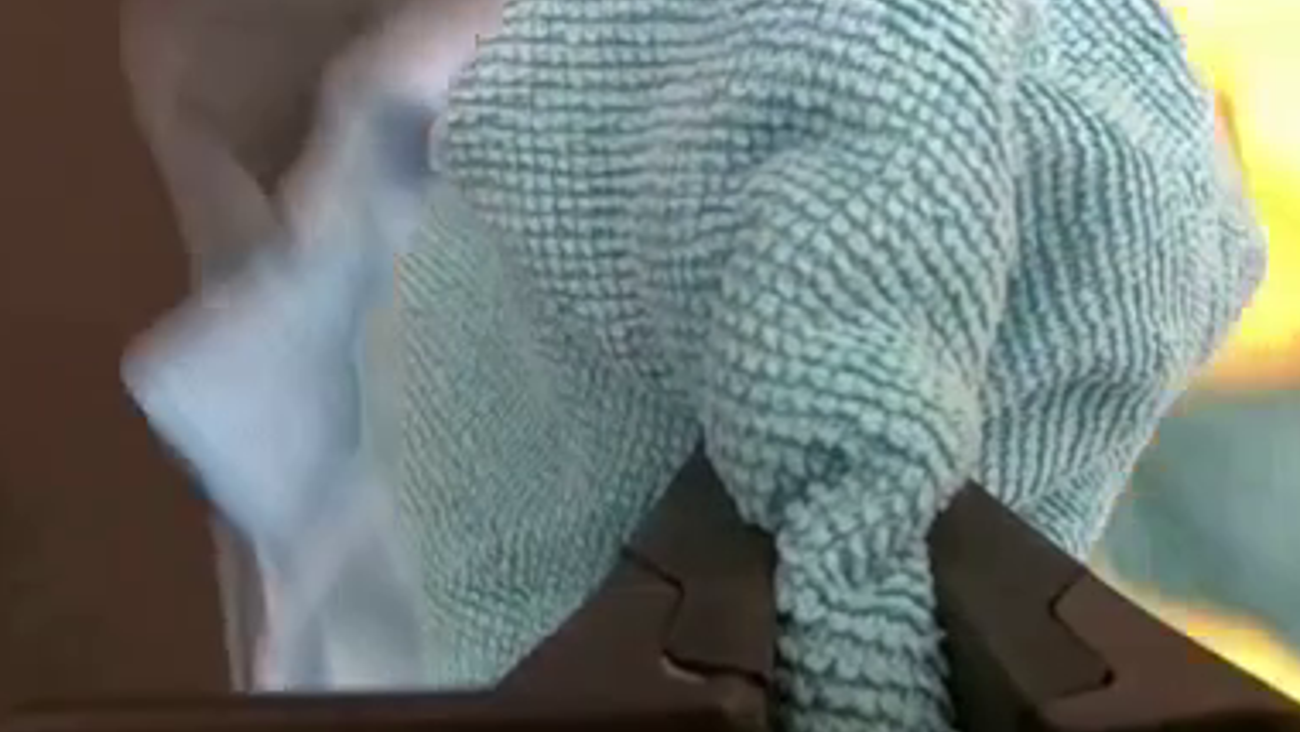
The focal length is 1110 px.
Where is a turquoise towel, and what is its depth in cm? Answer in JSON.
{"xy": [839, 230], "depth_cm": 9.1}
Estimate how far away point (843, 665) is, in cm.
7.3
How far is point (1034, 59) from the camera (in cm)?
10.5
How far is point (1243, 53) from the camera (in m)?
0.30
